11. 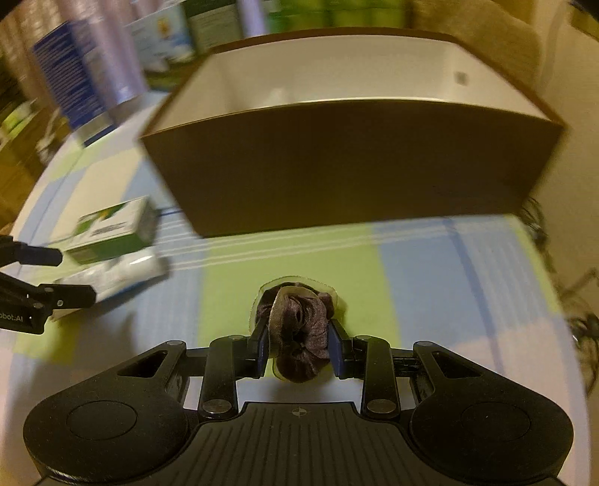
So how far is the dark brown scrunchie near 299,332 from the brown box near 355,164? approximately 0.122m
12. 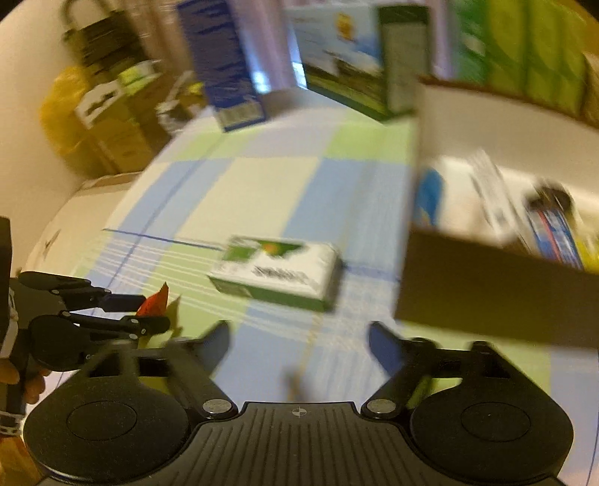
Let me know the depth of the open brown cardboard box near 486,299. approximately 0.147m
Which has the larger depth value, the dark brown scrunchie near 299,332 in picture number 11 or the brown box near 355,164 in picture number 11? the brown box
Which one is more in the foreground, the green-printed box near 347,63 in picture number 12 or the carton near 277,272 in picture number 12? the carton
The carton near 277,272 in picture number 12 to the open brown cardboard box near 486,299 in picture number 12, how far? approximately 0.167m
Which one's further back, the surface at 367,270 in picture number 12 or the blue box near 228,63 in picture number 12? the blue box near 228,63 in picture number 12
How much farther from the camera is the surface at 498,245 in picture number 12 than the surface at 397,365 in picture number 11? 0.027m
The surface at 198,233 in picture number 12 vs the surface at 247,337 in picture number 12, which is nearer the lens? the surface at 247,337 in picture number 12
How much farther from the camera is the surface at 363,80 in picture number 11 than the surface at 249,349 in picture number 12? 0.102m
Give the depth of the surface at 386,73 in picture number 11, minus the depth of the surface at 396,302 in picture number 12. 0.127m
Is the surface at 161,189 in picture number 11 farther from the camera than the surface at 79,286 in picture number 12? yep
